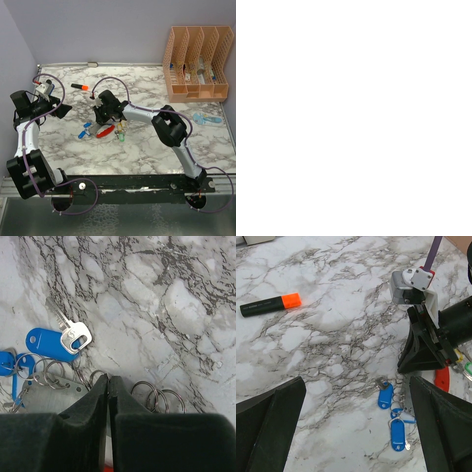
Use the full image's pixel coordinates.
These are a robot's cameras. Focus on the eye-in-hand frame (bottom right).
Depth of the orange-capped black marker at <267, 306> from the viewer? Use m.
0.35m.
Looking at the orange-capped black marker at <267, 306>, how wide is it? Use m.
That'd be about 0.02m.
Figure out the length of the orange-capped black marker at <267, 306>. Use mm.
106mm or so.
